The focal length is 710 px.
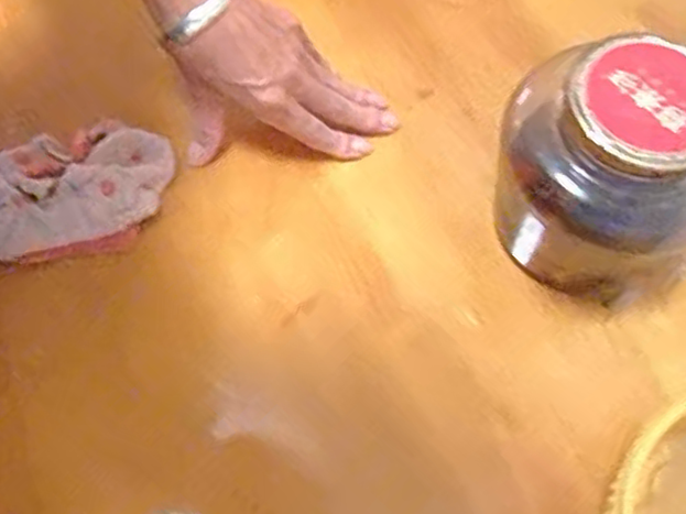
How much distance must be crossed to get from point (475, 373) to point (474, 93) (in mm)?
206

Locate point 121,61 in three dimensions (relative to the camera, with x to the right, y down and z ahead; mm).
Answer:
(-170, -150, 540)

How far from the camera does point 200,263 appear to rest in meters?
0.457

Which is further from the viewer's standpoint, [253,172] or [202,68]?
[253,172]

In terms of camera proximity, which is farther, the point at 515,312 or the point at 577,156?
the point at 515,312

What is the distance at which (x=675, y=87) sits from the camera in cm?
34.6

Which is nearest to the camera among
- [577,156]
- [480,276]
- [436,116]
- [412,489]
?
[577,156]

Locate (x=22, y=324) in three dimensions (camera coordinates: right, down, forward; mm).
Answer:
(-201, 42, 446)

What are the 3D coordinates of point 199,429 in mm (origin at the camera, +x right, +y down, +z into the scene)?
(-87, 105, 433)

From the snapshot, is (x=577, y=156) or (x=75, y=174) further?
(x=75, y=174)

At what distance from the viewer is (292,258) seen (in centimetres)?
46.3

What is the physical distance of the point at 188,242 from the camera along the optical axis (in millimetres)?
460

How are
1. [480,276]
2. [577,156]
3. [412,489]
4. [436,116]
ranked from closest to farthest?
[577,156] < [412,489] < [480,276] < [436,116]

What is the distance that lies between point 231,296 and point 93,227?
0.315 feet

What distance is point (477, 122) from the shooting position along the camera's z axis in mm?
504

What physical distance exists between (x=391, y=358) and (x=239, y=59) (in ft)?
0.669

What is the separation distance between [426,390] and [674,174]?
0.190 meters

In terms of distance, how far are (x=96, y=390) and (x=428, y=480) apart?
20.9cm

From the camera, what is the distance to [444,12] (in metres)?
0.560

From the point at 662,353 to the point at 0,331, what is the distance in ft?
1.337

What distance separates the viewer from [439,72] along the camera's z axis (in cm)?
53.0

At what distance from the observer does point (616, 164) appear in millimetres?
339

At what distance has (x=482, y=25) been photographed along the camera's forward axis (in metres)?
0.544
